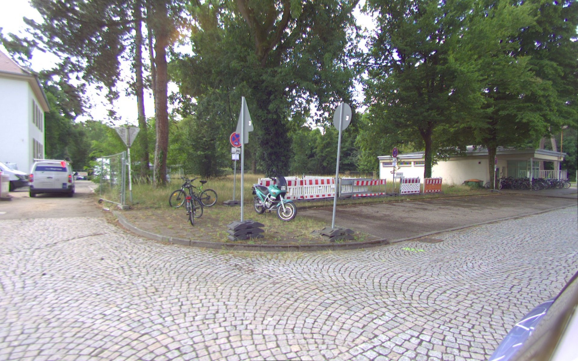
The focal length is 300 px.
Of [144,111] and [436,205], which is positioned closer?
[436,205]

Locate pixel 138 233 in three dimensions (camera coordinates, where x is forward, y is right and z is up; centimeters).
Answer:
(724, -354, -131)

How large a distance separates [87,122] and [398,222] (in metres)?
13.1

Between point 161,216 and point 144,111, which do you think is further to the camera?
point 144,111

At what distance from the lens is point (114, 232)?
752 cm

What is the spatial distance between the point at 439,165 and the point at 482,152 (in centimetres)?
481

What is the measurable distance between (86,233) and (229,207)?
5097mm

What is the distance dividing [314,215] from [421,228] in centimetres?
362

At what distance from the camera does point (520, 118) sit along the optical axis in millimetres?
20729

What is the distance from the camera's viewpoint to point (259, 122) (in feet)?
48.4

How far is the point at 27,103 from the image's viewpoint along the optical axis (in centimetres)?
2652

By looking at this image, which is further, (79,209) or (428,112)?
(428,112)

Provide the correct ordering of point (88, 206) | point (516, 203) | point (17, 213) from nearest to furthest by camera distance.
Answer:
point (17, 213) → point (88, 206) → point (516, 203)

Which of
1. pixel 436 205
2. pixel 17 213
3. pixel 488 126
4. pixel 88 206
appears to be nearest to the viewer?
pixel 17 213

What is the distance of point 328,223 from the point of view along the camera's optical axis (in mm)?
8719

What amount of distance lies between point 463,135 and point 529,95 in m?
6.03

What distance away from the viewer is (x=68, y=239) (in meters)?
6.49

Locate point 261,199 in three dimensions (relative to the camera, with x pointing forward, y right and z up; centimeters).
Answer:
(969, -76, -69)

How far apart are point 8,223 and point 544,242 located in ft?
44.0

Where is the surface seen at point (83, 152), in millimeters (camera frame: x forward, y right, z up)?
(71220, -48057, 5602)

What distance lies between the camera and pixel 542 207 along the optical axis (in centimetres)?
1479

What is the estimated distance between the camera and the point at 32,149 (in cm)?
2900

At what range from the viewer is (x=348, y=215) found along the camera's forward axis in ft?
35.7
